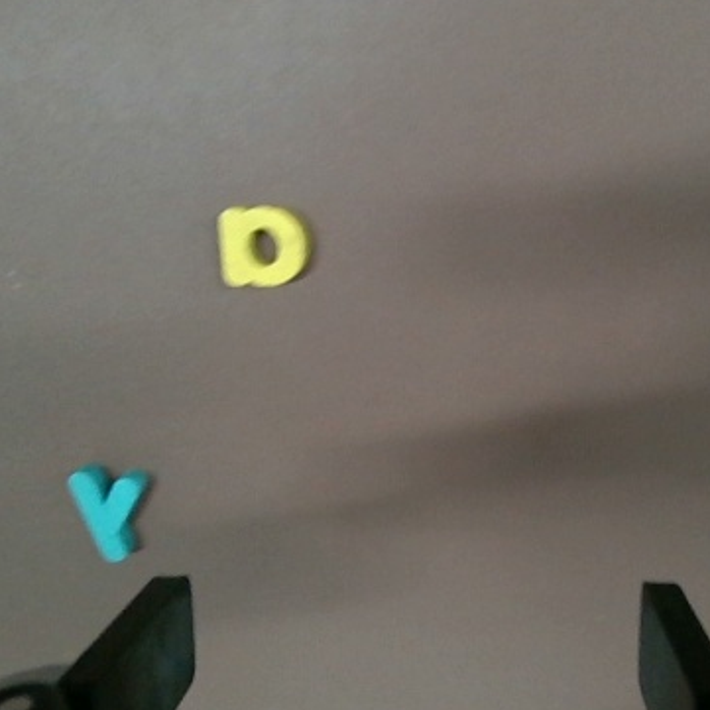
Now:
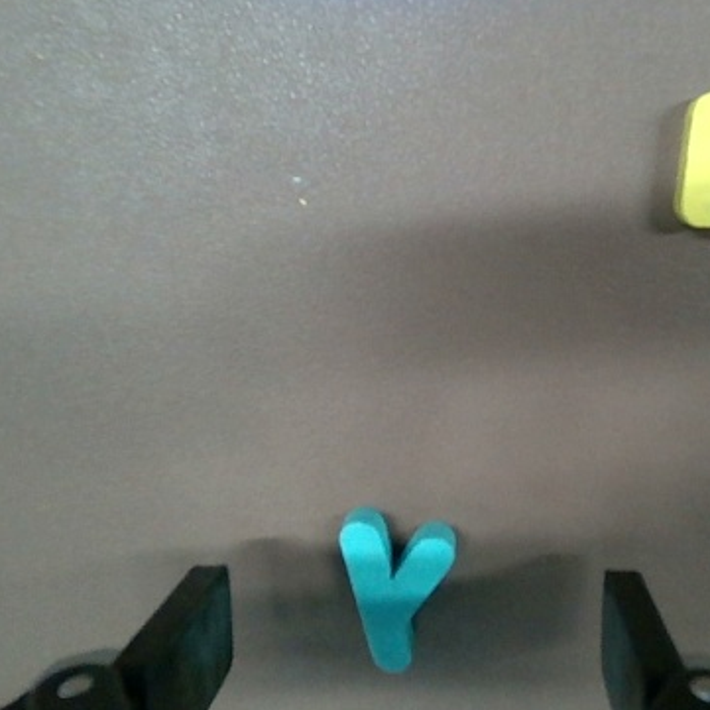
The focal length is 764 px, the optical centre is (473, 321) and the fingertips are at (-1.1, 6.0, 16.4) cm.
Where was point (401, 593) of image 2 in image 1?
[110, 514]
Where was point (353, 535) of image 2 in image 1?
[75, 482]
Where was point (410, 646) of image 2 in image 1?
[124, 544]
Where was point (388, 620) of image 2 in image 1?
[106, 531]
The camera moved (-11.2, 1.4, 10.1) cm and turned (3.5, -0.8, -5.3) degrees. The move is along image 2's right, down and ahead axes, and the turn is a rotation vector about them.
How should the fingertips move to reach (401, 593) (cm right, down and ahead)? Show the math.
Same point in image 1: (110, 514)
Lens distortion: small
With the camera's turn undone = (110, 514) rotated by (-3.5, 0.8, 5.3) degrees = (99, 528)
Shift in x = 99 - 401 = -302 px
Pixels from centre = 99 - 473 = -374 px
Depth = (focal length * move right - pixels from centre * move ahead) / shift = (764 * (-11.2) - (-374) * 10.1) / (-302) = (-8556.8 - (-3777.4)) / (-302) = -4779.4 / (-302) = 15.8 cm
Right of the camera = (x - centre x) * depth / focal length = (401 - 473) * 15.8 / 764 = -1.5 cm
Down from the camera = (y - centre y) * depth / focal length = (593 - 321) * 15.8 / 764 = 5.6 cm
Offset = (right, down, depth) - fingertips = (-1.5, 5.6, 15.8) - (-1.1, 6.0, 16.4) = (-0.4, -0.4, -0.6) cm
If I closed now, would that point be between the fingertips? yes
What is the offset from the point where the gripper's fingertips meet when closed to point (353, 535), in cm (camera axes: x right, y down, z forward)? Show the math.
Same point in image 1: (75, 482)
Lens distortion: small
With the camera's turn undone = (75, 482) rotated by (-3.5, 0.8, 5.3) degrees = (68, 493)
Shift in x = 68 - 353 = -285 px
Pixels from centre = 68 - 473 = -405 px
Depth = (focal length * move right - pixels from centre * move ahead) / shift = (764 * (-11.2) - (-405) * 10.1) / (-285) = (-8556.8 - (-4090.5)) / (-285) = -4466.3 / (-285) = 15.7 cm
Right of the camera = (x - centre x) * depth / focal length = (353 - 473) * 15.7 / 764 = -2.5 cm
Down from the camera = (y - centre y) * depth / focal length = (535 - 321) * 15.7 / 764 = 4.4 cm
Offset = (right, down, depth) - fingertips = (-2.5, 4.4, 15.7) - (-1.1, 6.0, 16.4) = (-1.4, -1.6, -0.7) cm
If I closed now, would that point be between the fingertips? maybe
